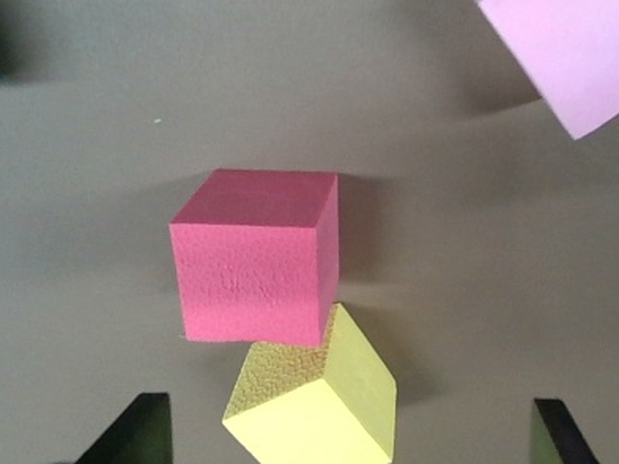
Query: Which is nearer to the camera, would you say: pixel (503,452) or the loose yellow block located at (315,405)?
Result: The loose yellow block located at (315,405).
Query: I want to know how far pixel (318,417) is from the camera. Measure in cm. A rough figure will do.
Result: 29 centimeters.
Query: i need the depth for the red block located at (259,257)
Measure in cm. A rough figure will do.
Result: 26 centimeters.
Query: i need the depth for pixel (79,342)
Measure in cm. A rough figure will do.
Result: 37 centimeters.
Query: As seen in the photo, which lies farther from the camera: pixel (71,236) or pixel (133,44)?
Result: Pixel (71,236).
